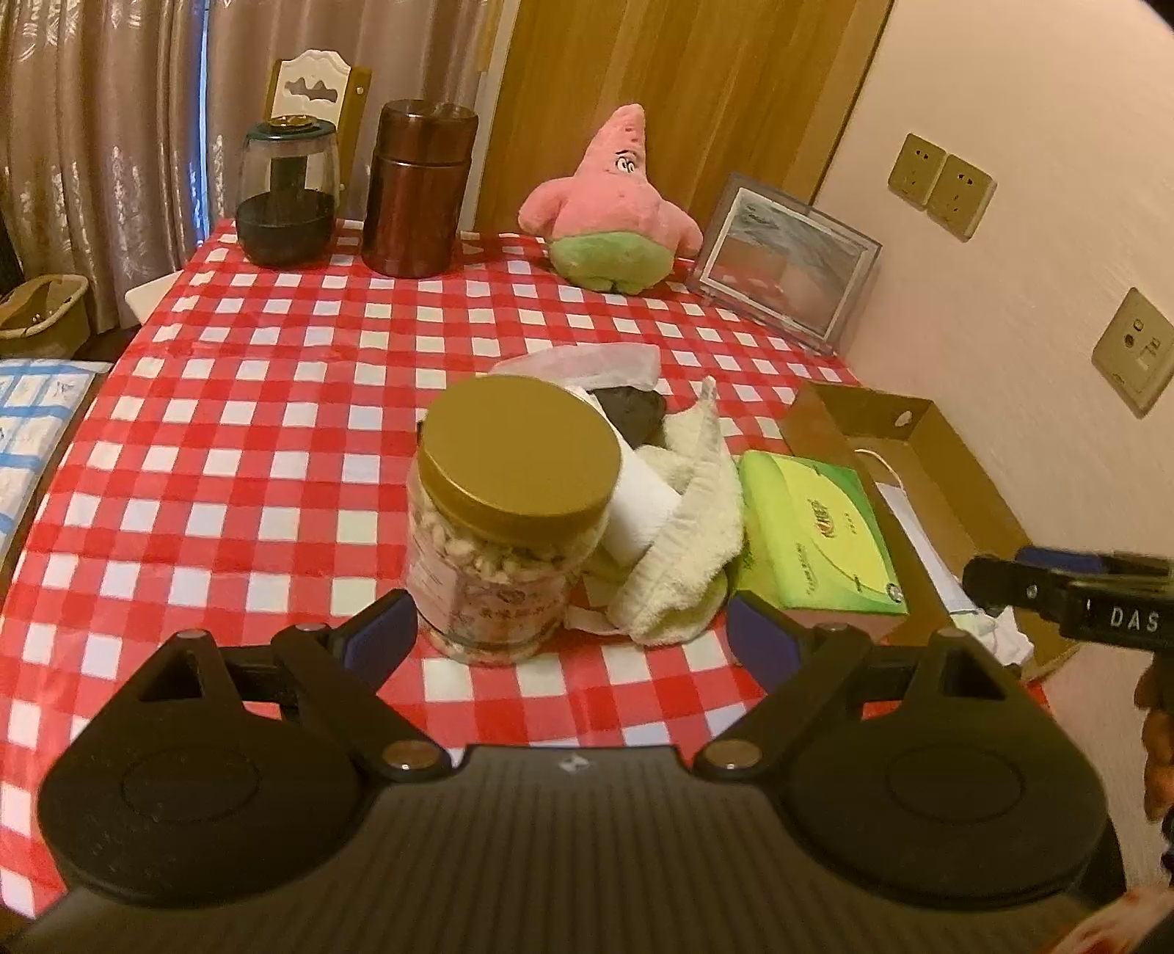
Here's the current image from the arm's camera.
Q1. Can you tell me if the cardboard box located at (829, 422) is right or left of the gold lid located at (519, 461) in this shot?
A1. right

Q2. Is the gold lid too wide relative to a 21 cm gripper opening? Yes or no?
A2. No

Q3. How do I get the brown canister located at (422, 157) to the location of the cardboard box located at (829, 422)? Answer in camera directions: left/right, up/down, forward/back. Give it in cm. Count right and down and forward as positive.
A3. (+38.7, +28.3, -4.0)

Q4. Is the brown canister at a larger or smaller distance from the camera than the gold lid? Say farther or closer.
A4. farther

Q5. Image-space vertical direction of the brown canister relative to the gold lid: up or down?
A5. up

